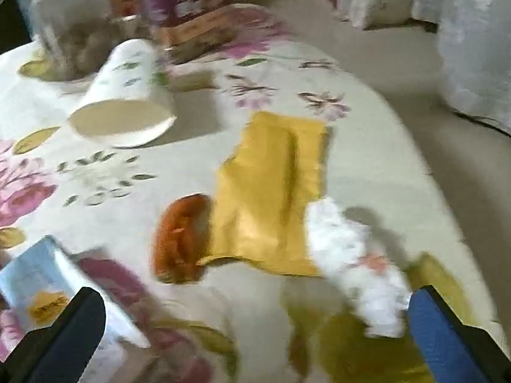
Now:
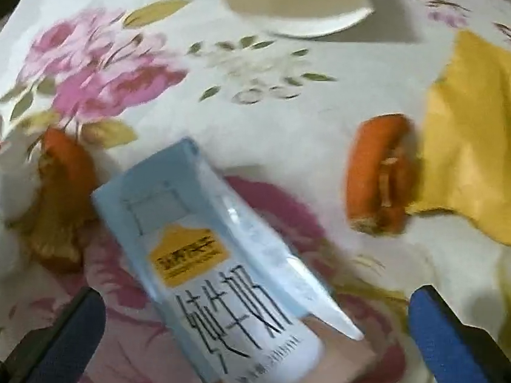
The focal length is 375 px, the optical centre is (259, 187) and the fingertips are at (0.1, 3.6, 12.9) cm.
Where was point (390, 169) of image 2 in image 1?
[178, 236]
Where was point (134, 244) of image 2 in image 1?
[19, 306]
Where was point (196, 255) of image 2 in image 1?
[55, 308]
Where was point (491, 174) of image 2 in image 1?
[266, 224]
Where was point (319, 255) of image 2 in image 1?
[142, 303]
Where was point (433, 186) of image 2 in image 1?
[220, 242]
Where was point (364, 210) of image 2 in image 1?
[163, 268]
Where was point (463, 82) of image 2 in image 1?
[248, 156]
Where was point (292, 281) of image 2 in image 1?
[110, 318]
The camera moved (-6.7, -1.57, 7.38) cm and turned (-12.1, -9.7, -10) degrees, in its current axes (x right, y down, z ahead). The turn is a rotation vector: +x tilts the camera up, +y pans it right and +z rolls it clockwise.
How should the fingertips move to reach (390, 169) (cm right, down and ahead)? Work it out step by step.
Match in image 1: (178, 236)
Lens distortion: small
Without the rotation = (178, 236) rotated by (12.1, 9.7, 10) degrees = (242, 147)
Parallax in x = 242 - 390 = -148 px
Pixels from centre = 242 - 259 = -17 px
Depth = (focal length * move right - pixels from centre * move ahead) / parallax = (375 * (-6.7) - (-17) * 7.38) / (-148) = (-2512.5 - (-125.46)) / (-148) = -2387.04 / (-148) = 16.1 cm
Right of the camera: about 5.9 cm
Down from the camera: about -0.8 cm
From the fingertips = (right, down, depth) - fingertips = (5.9, -0.8, 16.1) - (0.1, 3.6, 12.9) = (5.8, -4.4, 3.2) cm
Is that point where the fingertips would close? no
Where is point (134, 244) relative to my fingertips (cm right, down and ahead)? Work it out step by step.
Match in image 1: (19, 306)
Lens distortion: too large to triangulate
Depth by eye: about 13.1 cm
Right of the camera: about -4.6 cm
Down from the camera: about 2.1 cm
From the fingertips = (right, down, depth) - fingertips = (-4.6, 2.1, 13.1) - (0.1, 3.6, 12.9) = (-4.7, -1.5, 0.2) cm
Is that point where the fingertips would close? maybe
